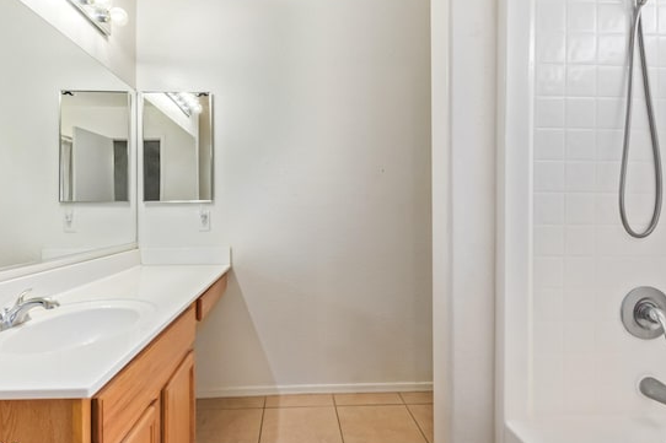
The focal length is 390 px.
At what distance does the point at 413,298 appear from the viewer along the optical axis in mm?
2390

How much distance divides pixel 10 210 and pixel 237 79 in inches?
53.8

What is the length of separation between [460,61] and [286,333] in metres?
1.77

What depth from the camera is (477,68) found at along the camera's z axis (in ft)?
3.98

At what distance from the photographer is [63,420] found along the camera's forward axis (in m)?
0.72

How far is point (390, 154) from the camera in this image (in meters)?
2.34

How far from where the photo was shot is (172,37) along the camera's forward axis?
7.29 feet

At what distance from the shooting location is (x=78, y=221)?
1.69m

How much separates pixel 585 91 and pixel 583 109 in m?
0.06

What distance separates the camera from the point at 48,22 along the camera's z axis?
4.78ft

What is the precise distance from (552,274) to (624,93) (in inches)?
24.3

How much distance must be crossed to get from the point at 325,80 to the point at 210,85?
2.21ft

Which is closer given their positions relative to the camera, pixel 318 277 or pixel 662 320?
pixel 662 320

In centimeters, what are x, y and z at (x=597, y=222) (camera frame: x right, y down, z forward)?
(84, 0, 124)

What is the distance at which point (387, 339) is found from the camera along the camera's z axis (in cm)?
239

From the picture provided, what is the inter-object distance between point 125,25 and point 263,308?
1.76 m

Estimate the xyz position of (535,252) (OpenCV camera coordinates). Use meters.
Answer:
(0.63, 0.10, 1.23)

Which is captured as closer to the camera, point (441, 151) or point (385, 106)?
point (441, 151)

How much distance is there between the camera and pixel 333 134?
2310 millimetres

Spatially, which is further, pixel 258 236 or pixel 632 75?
pixel 258 236

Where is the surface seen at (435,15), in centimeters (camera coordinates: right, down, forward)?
(36, -72, 134)
